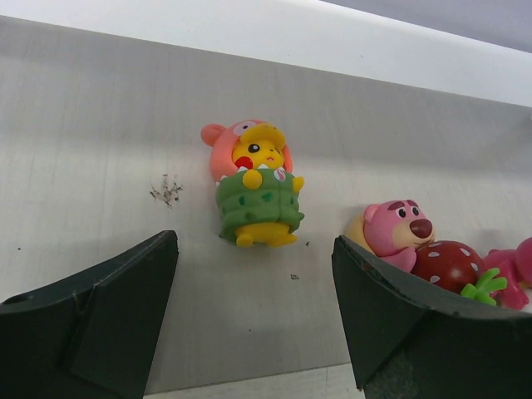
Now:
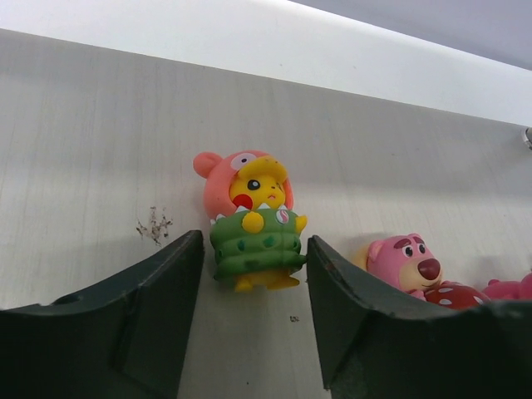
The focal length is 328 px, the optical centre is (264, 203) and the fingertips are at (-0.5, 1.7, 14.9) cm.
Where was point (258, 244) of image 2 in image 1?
[257, 199]
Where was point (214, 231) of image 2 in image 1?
[218, 191]
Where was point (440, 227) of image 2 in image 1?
[441, 200]
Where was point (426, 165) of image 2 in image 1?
[428, 143]
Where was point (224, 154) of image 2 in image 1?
[229, 125]
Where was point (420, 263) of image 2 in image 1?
[411, 223]
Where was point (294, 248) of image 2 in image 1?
[291, 205]
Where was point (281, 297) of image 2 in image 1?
[282, 255]
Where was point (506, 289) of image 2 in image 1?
[504, 256]
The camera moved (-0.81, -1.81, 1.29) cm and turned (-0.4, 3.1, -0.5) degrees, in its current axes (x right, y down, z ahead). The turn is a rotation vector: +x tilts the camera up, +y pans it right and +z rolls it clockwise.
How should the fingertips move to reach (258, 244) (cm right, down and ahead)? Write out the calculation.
Same point in image 1: (257, 199)
Lens distortion: small
Without the rotation = (257, 199) rotated by (0.4, -3.1, 0.5) degrees = (239, 197)
Disparity in y = 197 - 244 = -47 px
Pixels from centre = 197 - 203 = -6 px
Depth = (focal length * move down - pixels from centre * move ahead) / disparity = (328 * (-1.81) - (-6) * 1.29) / (-47) = (-593.68 - (-7.74)) / (-47) = -585.94 / (-47) = 12.5 cm
Right of the camera = (x - centre x) * depth / focal length = (258 - 264) * 12.5 / 328 = -0.2 cm
Down from the camera = (y - centre y) * depth / focal length = (244 - 203) * 12.5 / 328 = 1.6 cm
Offset = (right, down, depth) - fingertips = (-0.2, 1.6, 12.5) - (-0.5, 1.7, 14.9) = (0.3, -0.1, -2.4) cm
Would the fingertips close on that exact spot? no
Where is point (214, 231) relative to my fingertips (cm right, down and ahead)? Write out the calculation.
Same point in image 1: (218, 191)
Lens distortion: small
Without the rotation = (218, 191) rotated by (0.4, -3.1, 0.5) degrees = (200, 188)
Disparity in y = 188 - 231 = -43 px
Pixels from centre = 188 - 203 = -15 px
Depth = (focal length * move down - pixels from centre * move ahead) / disparity = (328 * (-1.81) - (-15) * 1.29) / (-43) = (-593.68 - (-19.35)) / (-43) = -574.33 / (-43) = 13.4 cm
Right of the camera = (x - centre x) * depth / focal length = (214 - 264) * 13.4 / 328 = -2.0 cm
Down from the camera = (y - centre y) * depth / focal length = (231 - 203) * 13.4 / 328 = 1.1 cm
Offset = (right, down, depth) - fingertips = (-2.0, 1.1, 13.4) - (-0.5, 1.7, 14.9) = (-1.5, -0.6, -1.5) cm
Would the fingertips close on that exact spot? maybe
